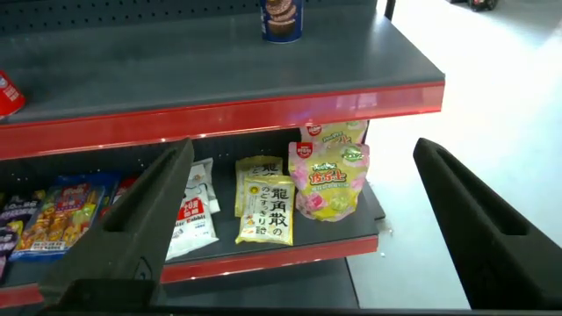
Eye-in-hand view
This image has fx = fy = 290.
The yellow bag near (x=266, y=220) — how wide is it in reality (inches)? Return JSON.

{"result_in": 4.7}

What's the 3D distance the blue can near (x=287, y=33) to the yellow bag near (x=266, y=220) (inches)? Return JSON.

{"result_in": 16.6}

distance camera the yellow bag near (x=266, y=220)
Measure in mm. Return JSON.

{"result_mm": 689}

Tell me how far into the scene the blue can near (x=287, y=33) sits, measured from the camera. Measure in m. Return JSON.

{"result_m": 0.439}

